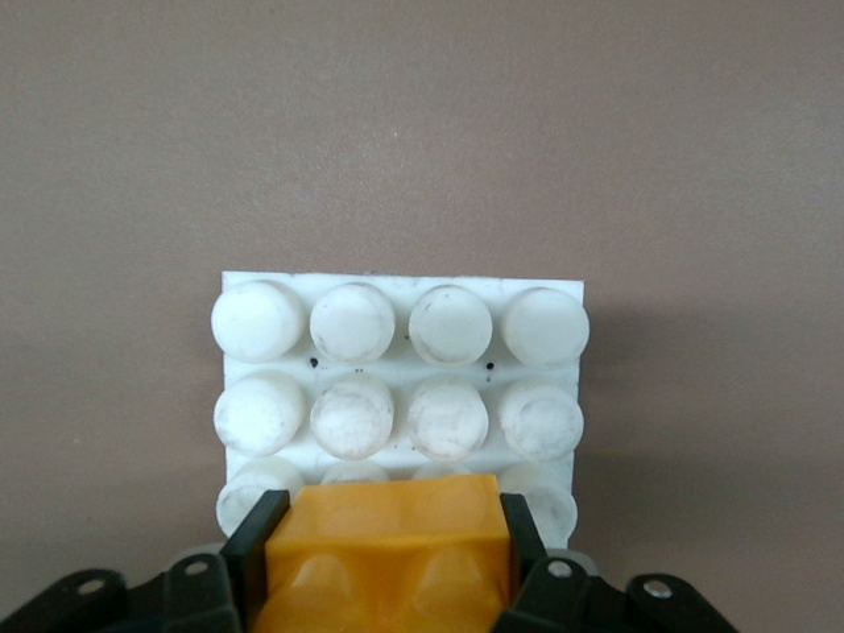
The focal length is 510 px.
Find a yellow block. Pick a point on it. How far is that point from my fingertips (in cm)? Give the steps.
Where the fingertips would meet: pixel (394, 515), depth ≈ 16.4 cm
Yellow block: pixel (397, 557), depth ≈ 12.3 cm
Ahead = object depth − fingertip depth = 12.3 − 16.4 = -4.1 cm
Right of the fingertips ≈ 0.3 cm
Down from the fingertips ≈ -0.5 cm
Distance = √(ahead² + right² + down²) = √((-4.1)² + 0.3² + (-0.5)²) = 4.1 cm
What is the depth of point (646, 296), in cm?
19.0
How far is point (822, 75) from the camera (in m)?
0.18
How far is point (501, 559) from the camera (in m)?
0.12
